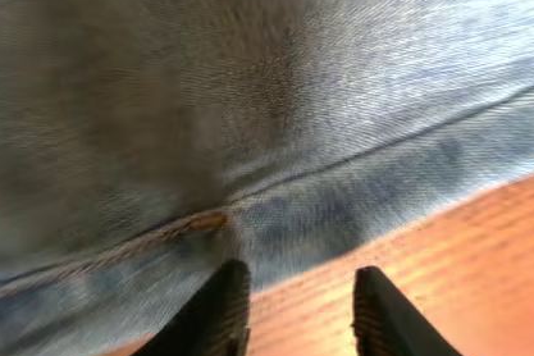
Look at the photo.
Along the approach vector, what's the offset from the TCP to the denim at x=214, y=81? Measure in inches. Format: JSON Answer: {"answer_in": 0.6}
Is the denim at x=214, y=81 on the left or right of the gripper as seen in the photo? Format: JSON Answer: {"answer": "left"}
